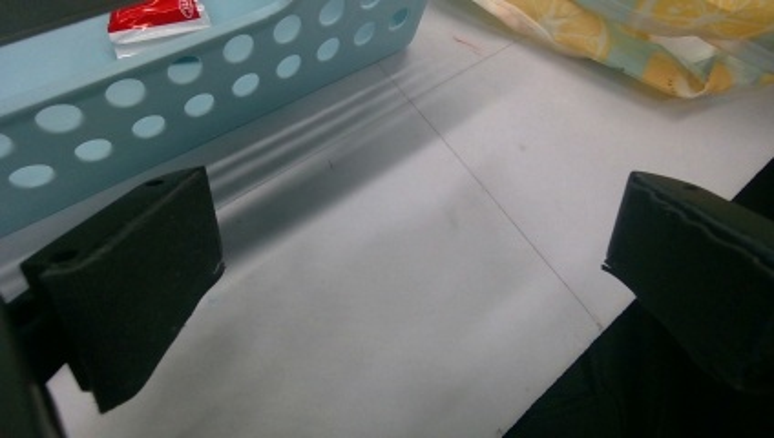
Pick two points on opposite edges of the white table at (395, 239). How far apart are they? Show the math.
Actual span ≈ 13.0 cm
Edge pixels: (271, 118), (547, 386)
Span in pixels = √((547 − 271)² + (386 − 118)²) = 385 px
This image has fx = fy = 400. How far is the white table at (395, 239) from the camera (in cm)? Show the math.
Distance from the camera = focal length × actual span ÷ span in pixels = 400 × 13.0 ÷ 385 = 13.5 cm
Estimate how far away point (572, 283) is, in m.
0.139
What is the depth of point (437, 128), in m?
0.154
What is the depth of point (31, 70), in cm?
13.2
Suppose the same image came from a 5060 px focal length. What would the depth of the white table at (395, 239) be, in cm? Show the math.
Distance from the camera = focal length × actual span ÷ span in pixels = 5060 × 13.0 ÷ 385 = 170.9 cm
